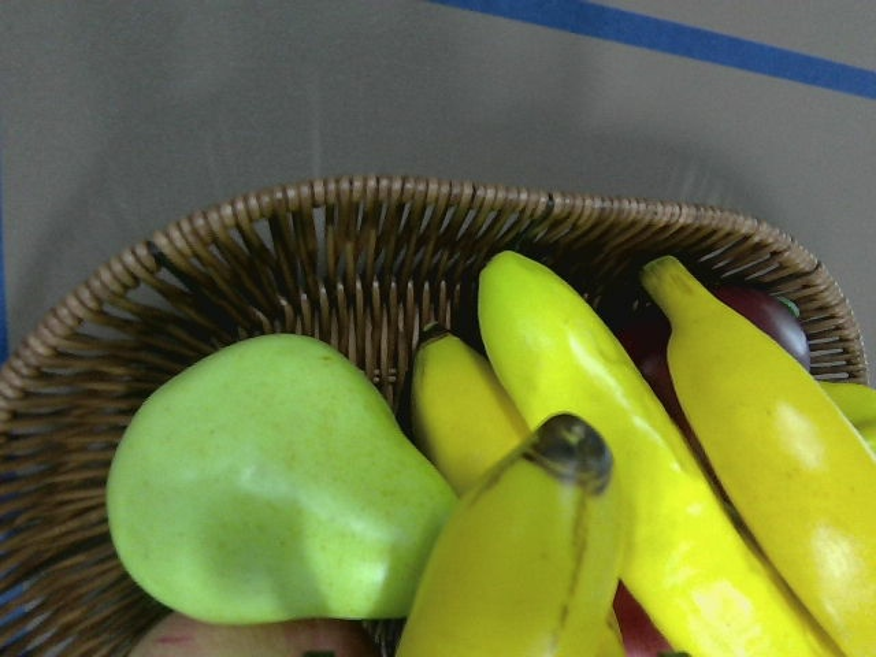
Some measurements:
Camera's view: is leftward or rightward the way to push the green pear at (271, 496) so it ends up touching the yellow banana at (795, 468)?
Rightward.
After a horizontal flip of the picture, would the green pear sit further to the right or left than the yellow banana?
Right.
